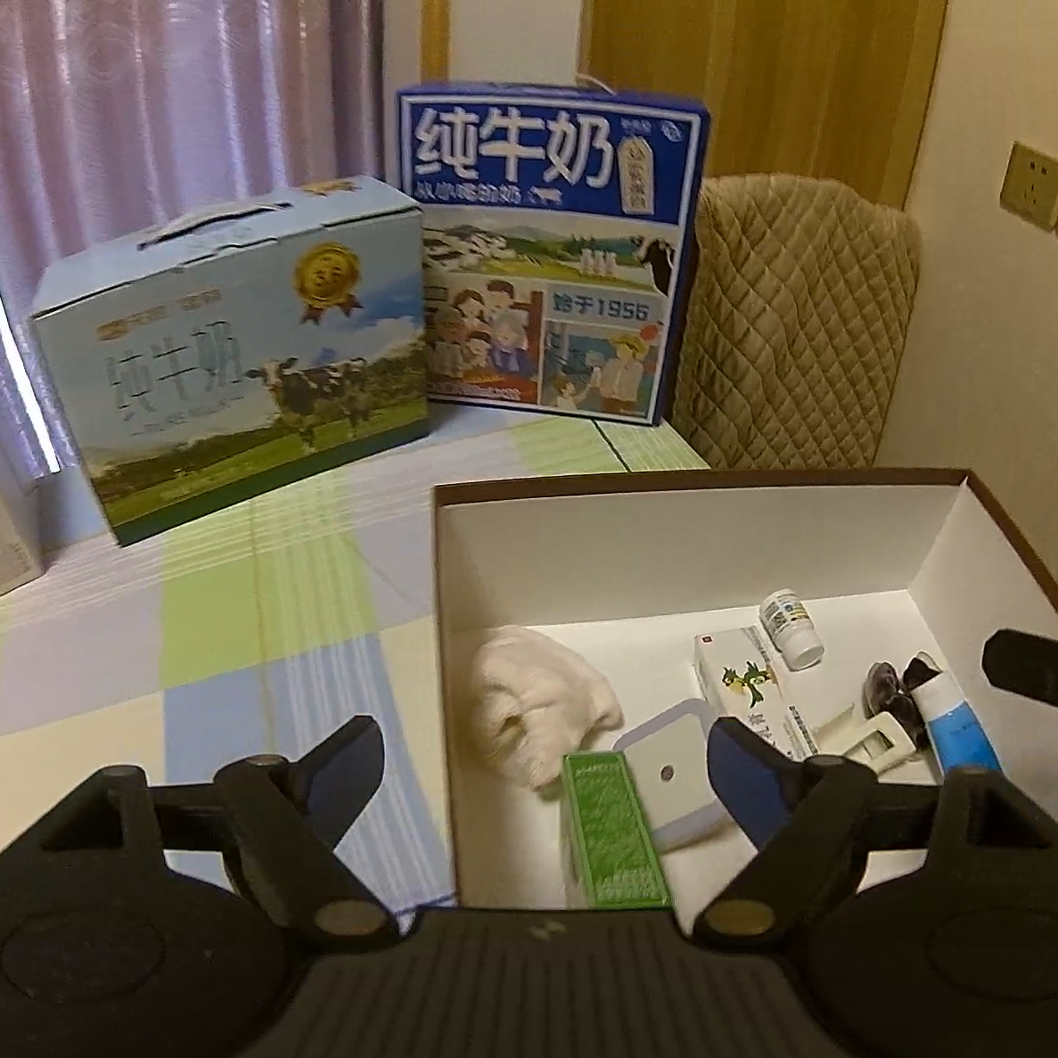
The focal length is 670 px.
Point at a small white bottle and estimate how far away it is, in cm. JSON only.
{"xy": [789, 627], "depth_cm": 39.5}
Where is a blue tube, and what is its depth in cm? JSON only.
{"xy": [953, 722], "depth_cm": 32.7}
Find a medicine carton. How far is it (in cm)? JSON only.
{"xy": [753, 689], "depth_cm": 34.5}
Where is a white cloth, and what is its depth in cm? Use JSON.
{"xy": [534, 704], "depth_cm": 31.4}
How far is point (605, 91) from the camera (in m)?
0.400
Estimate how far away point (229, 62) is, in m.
0.852
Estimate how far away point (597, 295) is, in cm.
49.3
